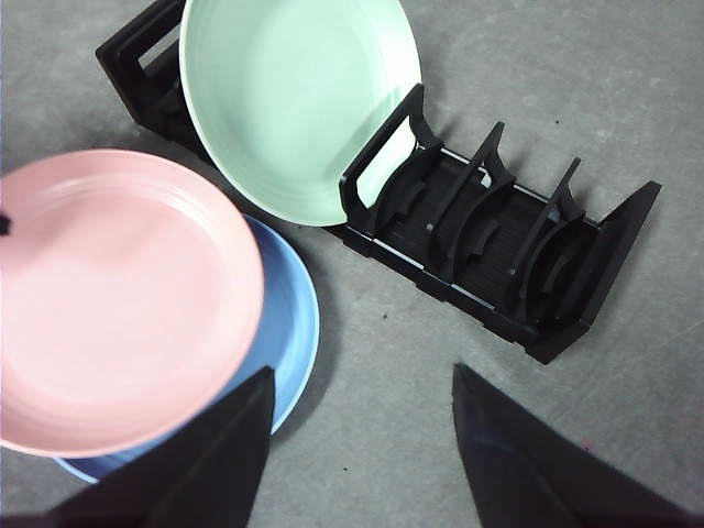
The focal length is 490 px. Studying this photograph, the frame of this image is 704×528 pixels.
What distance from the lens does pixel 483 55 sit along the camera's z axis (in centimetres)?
48.1

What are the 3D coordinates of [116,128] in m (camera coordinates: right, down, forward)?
(-0.218, -0.120, 0.444)

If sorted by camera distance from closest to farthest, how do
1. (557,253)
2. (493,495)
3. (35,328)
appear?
(493,495) → (35,328) → (557,253)

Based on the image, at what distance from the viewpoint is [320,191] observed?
0.377 m

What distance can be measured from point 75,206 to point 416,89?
0.251m

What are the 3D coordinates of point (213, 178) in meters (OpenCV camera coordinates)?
(-0.125, -0.071, 0.422)

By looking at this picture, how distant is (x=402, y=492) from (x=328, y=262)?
6.72 inches

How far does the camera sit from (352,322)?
0.365 metres

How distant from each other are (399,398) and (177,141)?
287mm

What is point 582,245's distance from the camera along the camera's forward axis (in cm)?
37.3

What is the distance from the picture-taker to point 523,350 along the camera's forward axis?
35.5 cm

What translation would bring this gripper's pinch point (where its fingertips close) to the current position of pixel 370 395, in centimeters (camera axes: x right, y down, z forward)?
(0.5, 6.2, 21.9)

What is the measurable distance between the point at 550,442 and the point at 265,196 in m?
0.276

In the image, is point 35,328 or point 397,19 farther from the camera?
point 397,19

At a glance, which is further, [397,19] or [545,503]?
[397,19]

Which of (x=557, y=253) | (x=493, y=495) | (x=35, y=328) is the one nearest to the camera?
(x=493, y=495)

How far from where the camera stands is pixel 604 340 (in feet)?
1.174

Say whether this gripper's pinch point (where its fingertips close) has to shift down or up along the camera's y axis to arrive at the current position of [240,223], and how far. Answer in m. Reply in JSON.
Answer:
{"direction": "up", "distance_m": 0.055}

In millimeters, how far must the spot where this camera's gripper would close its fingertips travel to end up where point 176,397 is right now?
214

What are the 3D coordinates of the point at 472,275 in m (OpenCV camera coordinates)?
(0.084, 0.010, 0.372)

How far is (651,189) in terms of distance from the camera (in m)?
0.321

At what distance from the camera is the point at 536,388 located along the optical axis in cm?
34.3

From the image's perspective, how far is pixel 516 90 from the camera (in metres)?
0.461

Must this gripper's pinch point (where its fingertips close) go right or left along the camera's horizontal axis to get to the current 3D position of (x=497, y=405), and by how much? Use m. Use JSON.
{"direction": "right", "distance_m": 0.026}

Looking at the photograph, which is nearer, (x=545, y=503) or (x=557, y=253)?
(x=545, y=503)

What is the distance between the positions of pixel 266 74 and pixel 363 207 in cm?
11.5

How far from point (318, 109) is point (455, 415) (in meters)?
0.309
